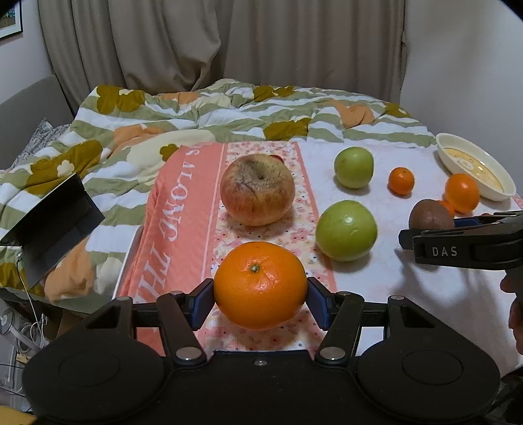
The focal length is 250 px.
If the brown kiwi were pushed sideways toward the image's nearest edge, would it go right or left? right
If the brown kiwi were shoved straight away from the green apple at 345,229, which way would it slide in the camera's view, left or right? right
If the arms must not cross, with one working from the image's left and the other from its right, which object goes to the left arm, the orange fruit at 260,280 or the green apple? the orange fruit
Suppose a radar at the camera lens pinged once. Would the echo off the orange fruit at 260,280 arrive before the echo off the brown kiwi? yes
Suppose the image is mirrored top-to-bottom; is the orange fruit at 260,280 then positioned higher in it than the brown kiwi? yes
